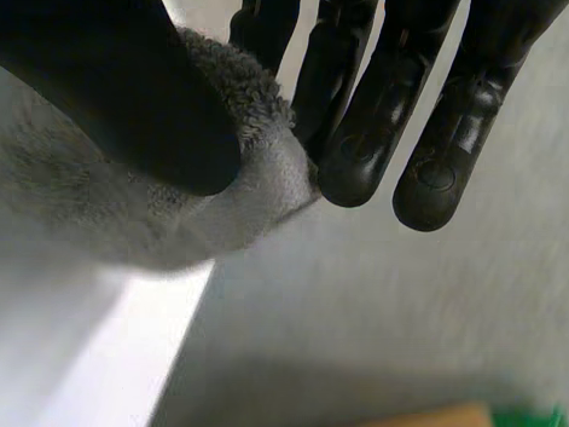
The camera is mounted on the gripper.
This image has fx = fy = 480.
Input: I'm trying to tell which is farther from the camera, point column 207, row 359 or point column 125, row 368.
A) point column 125, row 368
B) point column 207, row 359
Output: B)
Input: Could you estimate how far point column 555, row 361 is from the camera?
A) 27.6 inches
B) 45.4 inches
C) 16.8 inches
Output: A)
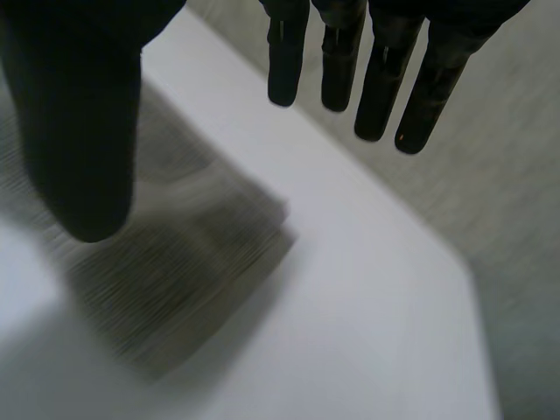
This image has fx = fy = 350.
Input: I'm trying to tell which is farther from the camera, point column 354, row 227 or point column 304, row 350.
A) point column 304, row 350
B) point column 354, row 227
Output: B)
Input: Could you estimate how far point column 532, row 232 is from the camera?
A) 21.7 inches
B) 10.0 inches
Output: A)
